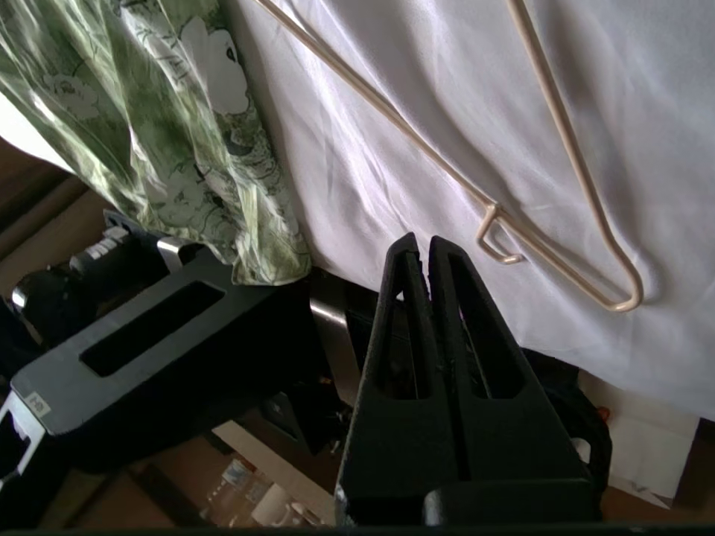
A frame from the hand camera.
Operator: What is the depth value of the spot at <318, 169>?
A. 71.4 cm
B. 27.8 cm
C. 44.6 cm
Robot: B.
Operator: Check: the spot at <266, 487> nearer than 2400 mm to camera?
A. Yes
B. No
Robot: A.
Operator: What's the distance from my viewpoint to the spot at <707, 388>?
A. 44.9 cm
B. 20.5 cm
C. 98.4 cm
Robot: B.
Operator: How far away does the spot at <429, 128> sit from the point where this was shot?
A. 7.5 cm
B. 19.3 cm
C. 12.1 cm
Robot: B.
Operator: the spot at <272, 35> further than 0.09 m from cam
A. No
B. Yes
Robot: B.
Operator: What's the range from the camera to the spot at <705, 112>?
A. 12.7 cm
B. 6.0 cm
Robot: A.
